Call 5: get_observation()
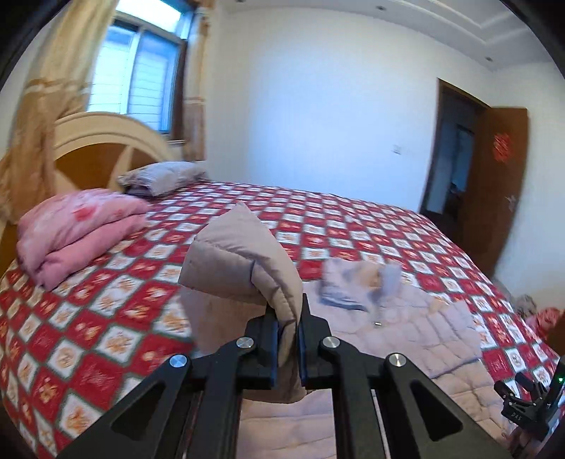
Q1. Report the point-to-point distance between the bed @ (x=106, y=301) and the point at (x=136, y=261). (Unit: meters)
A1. 0.18 meters

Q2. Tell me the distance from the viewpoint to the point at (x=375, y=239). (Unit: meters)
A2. 0.83 meters

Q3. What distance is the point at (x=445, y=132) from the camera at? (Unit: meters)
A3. 2.91 meters

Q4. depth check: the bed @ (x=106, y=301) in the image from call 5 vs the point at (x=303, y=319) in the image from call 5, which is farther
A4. The bed @ (x=106, y=301) in the image from call 5

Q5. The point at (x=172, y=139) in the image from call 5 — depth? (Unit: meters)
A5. 1.58 meters

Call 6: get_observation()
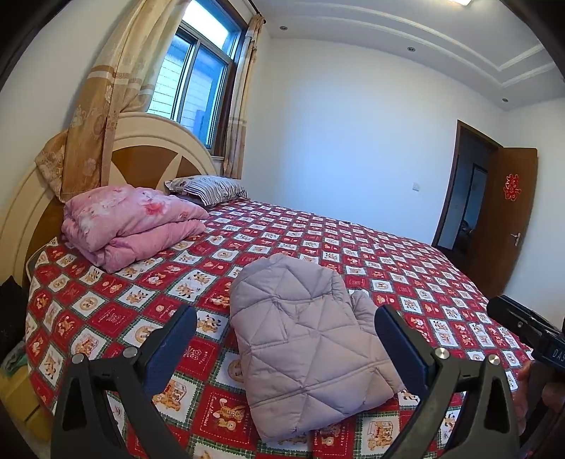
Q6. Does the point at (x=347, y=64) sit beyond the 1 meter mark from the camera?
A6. Yes

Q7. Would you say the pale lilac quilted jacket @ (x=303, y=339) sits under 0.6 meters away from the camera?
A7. Yes

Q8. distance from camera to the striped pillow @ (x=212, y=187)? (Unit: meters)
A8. 1.28 meters

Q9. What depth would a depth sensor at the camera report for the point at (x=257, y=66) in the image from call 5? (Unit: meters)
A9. 1.70 meters

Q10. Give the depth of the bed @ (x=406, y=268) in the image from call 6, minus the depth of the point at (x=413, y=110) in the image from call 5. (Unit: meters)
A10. -0.79 meters

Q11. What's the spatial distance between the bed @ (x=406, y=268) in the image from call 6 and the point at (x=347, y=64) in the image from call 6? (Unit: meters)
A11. 2.41 meters

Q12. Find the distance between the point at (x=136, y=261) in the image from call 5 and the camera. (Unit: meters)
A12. 0.53 meters

